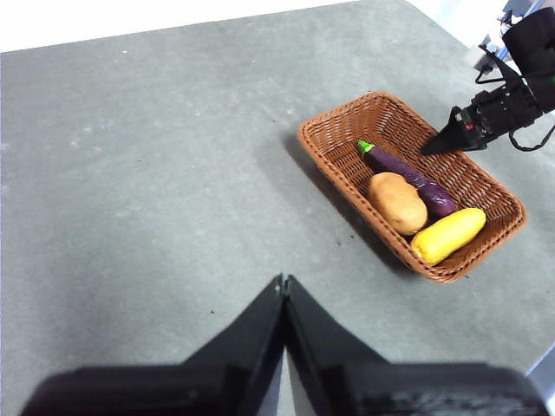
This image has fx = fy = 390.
Question: What's the minimum gripper opening that fits around the yellow corn cob? Answer in cm. No need to be exact. Return JSON.
Answer: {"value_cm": 4}

Question: length the potato please
Answer in cm. No need to be exact. Return JSON.
Answer: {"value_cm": 10}

Question: Calculate the distance from the yellow corn cob at pixel (448, 235) to the basket at pixel (342, 133). Answer in cm. No need to be exact. Return JSON.
Answer: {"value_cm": 22}

